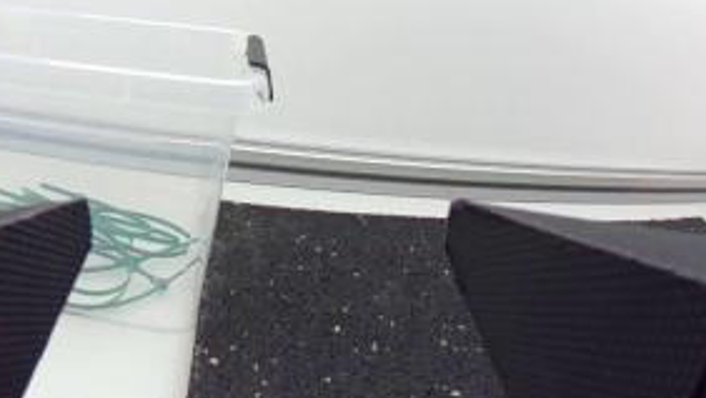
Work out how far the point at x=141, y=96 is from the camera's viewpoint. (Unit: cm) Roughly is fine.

27 cm

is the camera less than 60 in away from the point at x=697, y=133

yep

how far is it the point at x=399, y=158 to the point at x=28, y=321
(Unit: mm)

596 mm

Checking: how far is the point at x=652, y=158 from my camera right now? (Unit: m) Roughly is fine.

0.76 m

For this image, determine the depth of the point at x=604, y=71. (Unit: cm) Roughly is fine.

68 cm

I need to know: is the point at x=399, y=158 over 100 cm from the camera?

nope

